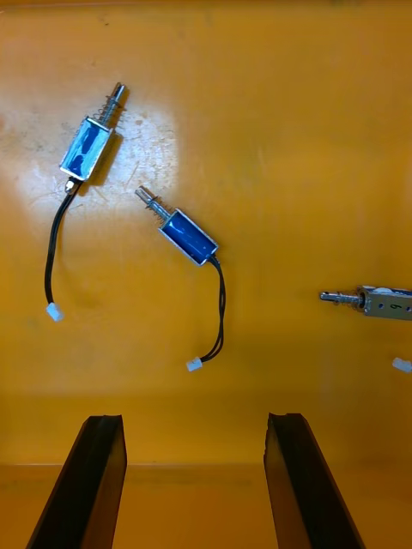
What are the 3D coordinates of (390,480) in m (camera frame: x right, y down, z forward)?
(0.119, 0.133, 0.206)

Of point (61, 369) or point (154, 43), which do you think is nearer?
point (154, 43)

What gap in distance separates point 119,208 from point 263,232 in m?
0.081

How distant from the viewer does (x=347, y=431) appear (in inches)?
8.35

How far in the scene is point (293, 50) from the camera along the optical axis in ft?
0.561

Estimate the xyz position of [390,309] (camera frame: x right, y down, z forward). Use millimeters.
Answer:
(102, 23, 178)

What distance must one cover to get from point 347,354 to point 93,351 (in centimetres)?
15.3

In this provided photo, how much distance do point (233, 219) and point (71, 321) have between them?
113 mm

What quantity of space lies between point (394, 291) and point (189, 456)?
0.530 ft

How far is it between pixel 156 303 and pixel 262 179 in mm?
92

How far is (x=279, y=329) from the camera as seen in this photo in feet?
0.654

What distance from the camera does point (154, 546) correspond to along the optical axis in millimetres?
172

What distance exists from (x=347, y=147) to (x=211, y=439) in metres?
0.192

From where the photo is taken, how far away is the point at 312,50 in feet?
0.561

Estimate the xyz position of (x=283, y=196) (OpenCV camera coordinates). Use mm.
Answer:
(47, -38, 185)

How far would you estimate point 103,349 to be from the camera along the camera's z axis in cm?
20.4

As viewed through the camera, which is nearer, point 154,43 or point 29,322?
point 154,43

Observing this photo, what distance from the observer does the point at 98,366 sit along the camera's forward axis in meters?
0.206

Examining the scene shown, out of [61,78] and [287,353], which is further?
[287,353]

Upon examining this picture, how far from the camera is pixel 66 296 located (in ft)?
0.648

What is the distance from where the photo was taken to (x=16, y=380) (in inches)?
8.23
